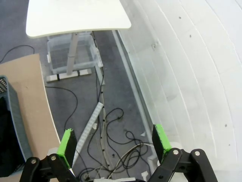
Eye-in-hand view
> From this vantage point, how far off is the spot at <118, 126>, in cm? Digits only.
147
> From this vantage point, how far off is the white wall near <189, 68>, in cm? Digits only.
99
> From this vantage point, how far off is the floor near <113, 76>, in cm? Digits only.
161
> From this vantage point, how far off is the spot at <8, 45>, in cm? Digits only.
118
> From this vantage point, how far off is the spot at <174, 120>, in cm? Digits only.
126
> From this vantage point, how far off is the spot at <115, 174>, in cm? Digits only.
131
